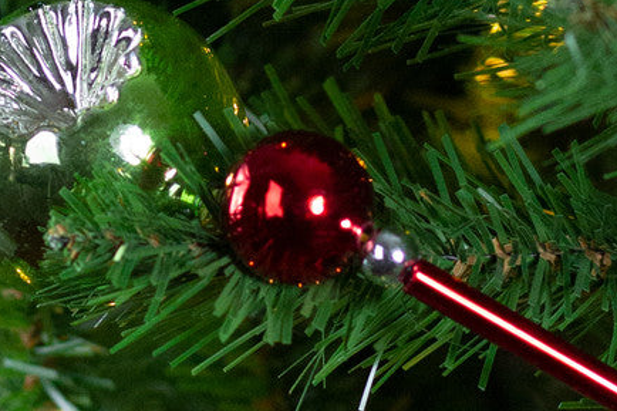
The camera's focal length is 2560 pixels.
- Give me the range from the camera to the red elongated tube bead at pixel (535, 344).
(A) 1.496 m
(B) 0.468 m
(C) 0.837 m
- B
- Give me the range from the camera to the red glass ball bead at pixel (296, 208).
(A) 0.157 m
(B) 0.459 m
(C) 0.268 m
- B
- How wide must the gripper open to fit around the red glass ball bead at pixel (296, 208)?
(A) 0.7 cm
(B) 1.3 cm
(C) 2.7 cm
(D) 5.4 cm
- C
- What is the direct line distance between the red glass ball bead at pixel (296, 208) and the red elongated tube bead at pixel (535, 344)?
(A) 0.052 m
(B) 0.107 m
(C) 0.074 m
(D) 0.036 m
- A
